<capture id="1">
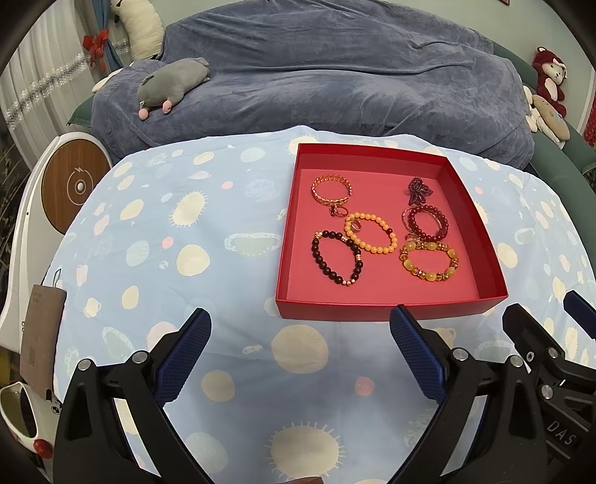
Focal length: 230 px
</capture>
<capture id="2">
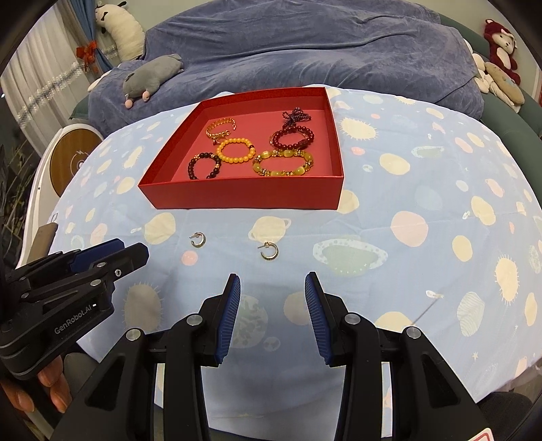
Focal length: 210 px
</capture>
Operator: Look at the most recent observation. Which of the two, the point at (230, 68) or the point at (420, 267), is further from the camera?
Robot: The point at (230, 68)
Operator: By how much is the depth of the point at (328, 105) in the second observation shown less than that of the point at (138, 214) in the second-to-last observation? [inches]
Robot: 2.1 inches
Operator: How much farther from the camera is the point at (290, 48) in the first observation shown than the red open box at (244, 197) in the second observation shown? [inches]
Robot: 24.7 inches
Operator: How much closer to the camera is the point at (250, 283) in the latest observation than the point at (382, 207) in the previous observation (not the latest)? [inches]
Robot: 4.2 inches
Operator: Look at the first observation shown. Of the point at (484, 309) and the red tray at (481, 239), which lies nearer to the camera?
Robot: The point at (484, 309)
